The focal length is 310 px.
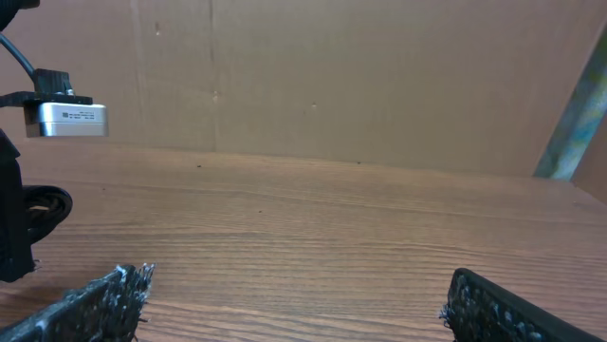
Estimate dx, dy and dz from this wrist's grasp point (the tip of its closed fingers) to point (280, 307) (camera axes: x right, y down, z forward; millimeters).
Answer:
(-20, 102, 210)

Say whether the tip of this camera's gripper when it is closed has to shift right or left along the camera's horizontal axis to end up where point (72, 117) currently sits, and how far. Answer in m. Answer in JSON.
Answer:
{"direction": "left", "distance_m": 0.159}

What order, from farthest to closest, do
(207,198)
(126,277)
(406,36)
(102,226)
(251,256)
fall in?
1. (406,36)
2. (207,198)
3. (102,226)
4. (251,256)
5. (126,277)

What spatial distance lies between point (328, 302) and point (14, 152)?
0.279 m

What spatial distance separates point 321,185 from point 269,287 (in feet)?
0.796

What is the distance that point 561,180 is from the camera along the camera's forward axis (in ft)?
2.055

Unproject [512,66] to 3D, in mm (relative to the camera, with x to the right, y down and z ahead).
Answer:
(385, -188, 555)

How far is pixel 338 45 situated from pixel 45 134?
18.28 inches

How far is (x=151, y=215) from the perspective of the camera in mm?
425

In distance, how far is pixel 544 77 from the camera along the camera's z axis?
1.842 feet

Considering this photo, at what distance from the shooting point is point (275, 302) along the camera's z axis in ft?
1.012

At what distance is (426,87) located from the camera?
575 millimetres

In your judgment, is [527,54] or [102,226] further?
[527,54]

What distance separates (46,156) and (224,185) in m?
0.352

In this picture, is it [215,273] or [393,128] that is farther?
[393,128]

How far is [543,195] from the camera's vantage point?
0.563m

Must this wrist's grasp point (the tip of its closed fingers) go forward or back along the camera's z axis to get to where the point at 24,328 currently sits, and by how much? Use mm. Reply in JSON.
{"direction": "back", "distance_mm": 36}

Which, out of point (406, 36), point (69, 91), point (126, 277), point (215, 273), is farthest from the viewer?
point (406, 36)

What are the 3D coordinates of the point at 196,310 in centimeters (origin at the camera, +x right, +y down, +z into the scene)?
(-10.0, 13.5, 29.4)

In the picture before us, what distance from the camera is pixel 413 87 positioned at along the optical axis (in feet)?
1.889

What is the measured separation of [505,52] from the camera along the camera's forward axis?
1.792ft

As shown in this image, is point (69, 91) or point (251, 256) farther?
point (251, 256)

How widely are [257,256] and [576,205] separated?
561 millimetres

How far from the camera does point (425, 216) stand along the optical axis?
0.472 m

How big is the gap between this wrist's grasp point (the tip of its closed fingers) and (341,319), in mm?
234

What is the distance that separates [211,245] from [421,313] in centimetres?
24.8

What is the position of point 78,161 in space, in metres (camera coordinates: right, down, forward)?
(-0.405, -0.015, 0.555)
